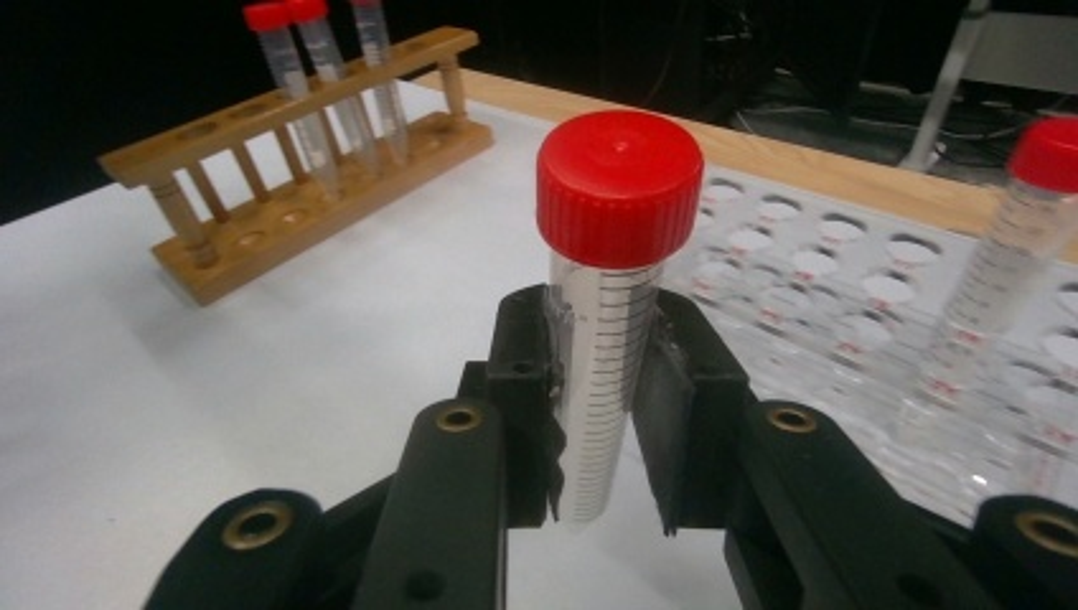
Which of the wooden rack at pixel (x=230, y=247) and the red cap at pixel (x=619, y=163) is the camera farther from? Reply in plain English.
In terms of distance to the camera, between the wooden rack at pixel (x=230, y=247) and the red cap at pixel (x=619, y=163) the larger belongs to the wooden rack.
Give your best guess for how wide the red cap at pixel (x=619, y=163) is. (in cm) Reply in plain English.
To grasp the red cap at pixel (x=619, y=163), the gripper must open about 1.6 cm.
